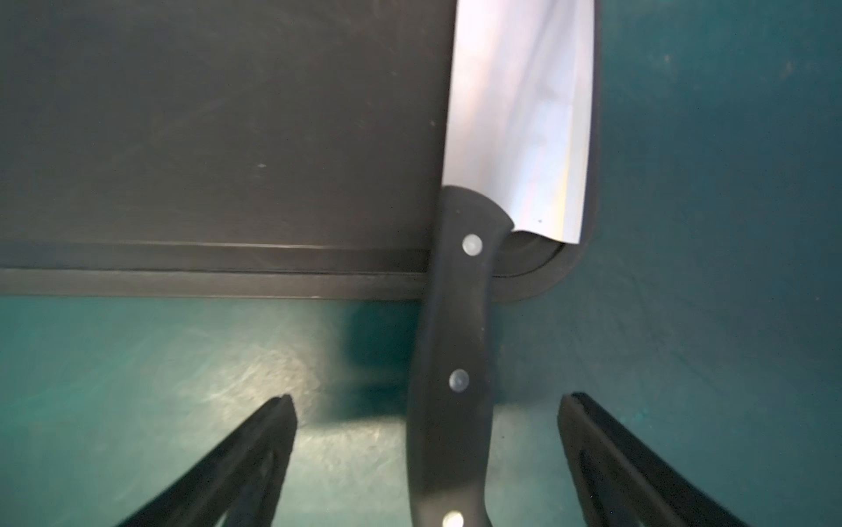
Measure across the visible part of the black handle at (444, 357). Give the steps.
Real size ≈ 2.9 cm
Edge pixels: (413, 355), (490, 361)
Apparent size = √((490 - 413)² + (361 - 355)²) = 77 px
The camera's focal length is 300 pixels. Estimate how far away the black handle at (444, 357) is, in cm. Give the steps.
Distance = focal length · real size / apparent size = 300 · 2.9 / 77 = 11.3 cm
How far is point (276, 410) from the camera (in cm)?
9.2
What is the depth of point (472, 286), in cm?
11.4
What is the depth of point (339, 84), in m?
0.132
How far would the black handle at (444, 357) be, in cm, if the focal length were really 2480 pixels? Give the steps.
Distance = focal length · real size / apparent size = 2480 · 2.9 / 77 = 93.4 cm
